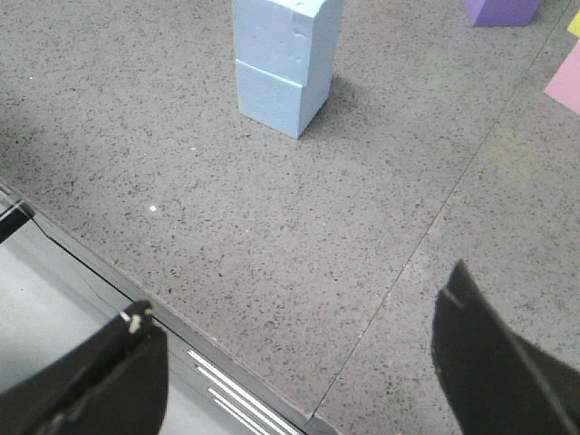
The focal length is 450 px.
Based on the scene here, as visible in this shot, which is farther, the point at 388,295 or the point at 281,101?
the point at 281,101

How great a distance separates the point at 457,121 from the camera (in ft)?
1.317

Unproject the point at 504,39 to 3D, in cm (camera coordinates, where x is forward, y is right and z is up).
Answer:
(46.7, 22.5, 17.4)

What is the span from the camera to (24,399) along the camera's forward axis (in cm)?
7.2

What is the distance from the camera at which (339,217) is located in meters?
0.342

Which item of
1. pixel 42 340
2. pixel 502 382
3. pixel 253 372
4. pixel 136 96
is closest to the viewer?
pixel 502 382

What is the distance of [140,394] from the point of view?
3.94 inches

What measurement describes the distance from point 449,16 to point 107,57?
353 mm

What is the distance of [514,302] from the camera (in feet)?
1.027

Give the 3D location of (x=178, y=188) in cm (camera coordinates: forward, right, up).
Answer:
(34.8, -8.5, 1.4)

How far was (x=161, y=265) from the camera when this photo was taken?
314mm

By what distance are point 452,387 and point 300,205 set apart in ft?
0.813

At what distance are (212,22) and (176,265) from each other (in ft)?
0.888

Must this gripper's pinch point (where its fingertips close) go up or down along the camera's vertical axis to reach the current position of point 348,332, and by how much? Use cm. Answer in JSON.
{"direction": "down", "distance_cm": 5.1}

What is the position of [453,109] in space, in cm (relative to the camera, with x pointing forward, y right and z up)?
(41.0, 15.2, 8.9)

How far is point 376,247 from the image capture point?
330mm

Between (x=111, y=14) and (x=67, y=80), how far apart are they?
9.7 cm

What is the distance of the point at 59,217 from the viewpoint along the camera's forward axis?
329 millimetres

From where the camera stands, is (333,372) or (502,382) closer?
(502,382)

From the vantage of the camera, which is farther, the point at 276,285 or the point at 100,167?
the point at 100,167

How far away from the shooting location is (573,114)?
1.359 feet

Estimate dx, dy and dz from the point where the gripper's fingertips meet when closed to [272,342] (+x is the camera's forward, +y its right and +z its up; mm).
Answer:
(173, -12, -55)

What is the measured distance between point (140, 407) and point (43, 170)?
303 mm

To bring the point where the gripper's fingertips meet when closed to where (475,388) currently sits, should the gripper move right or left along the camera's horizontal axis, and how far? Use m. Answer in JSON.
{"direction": "right", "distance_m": 0.036}

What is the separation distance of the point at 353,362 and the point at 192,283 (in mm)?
119

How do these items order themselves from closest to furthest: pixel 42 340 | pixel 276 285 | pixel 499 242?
pixel 276 285, pixel 499 242, pixel 42 340

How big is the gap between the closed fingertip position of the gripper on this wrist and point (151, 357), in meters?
0.037
